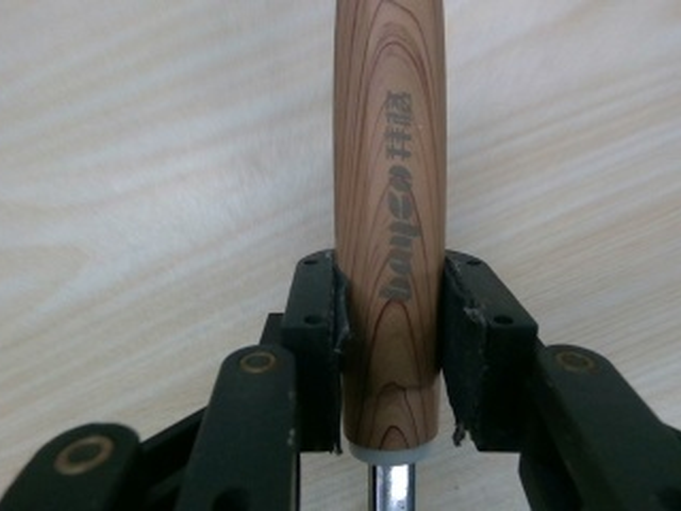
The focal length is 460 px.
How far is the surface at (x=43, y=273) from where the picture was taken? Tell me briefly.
The camera is 15.6 cm from the surface at (x=43, y=273).

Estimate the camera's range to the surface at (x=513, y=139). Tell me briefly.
Somewhere near 15.3 cm.

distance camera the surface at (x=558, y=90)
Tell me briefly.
It's 15.2 cm away.

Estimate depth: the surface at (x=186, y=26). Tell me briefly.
Depth: 15.2 cm.

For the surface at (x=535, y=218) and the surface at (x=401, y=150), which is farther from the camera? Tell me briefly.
I think the surface at (x=535, y=218).

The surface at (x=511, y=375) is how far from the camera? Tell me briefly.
7.7 cm.

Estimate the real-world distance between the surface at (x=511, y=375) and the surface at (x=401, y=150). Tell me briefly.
4.6 cm

